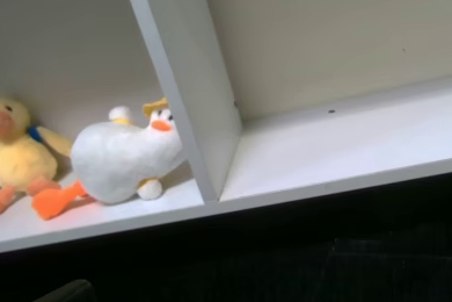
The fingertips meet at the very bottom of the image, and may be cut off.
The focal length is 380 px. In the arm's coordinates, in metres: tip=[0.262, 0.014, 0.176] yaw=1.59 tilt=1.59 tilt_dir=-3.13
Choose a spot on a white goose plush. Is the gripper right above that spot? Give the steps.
White goose plush: pixel (121, 159)
Where the gripper would land: below the picture
Gap right in the picture ≈ -0.155 m
Gap up in the picture ≈ 0.226 m
Picture right, in the arm's axes = (cos(yaw), sin(yaw)) = (cos(1.59), sin(1.59)) = (-0.019, 1.000)
Picture up, in the arm's axes = (-sin(yaw), cos(yaw)) = (-1.000, -0.019)
Move = gap right * picture right + gap up * picture up = -0.155 * (-0.019, 1.000) + 0.226 * (-1.000, -0.019) = (-0.223, -0.159) m
Target = tip + move = (0.262, 0.014) + (-0.223, -0.159) = (0.039, -0.145) m
Distance to move = sqrt((-0.223)^2 + (-0.159)^2) = 0.274 m
Lined up (within 0.02 m)? 0.274 >= 0.02, so no
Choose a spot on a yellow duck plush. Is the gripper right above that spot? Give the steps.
Yellow duck plush: pixel (8, 153)
Where the gripper would land: below the picture
Gap right in the picture ≈ -0.319 m
Gap up in the picture ≈ 0.302 m
Picture right, in the arm's axes = (cos(yaw), sin(yaw)) = (cos(1.59), sin(1.59)) = (-0.019, 1.000)
Picture up, in the arm's axes = (-sin(yaw), cos(yaw)) = (-1.000, -0.019)
Move = gap right * picture right + gap up * picture up = -0.319 * (-0.019, 1.000) + 0.302 * (-1.000, -0.019) = (-0.296, -0.325) m
Target = tip + move = (0.262, 0.014) + (-0.296, -0.325) = (-0.034, -0.311) m
Distance to move = sqrt((-0.296)^2 + (-0.325)^2) = 0.440 m
Lined up (within 0.02 m)? 0.440 >= 0.02, so no
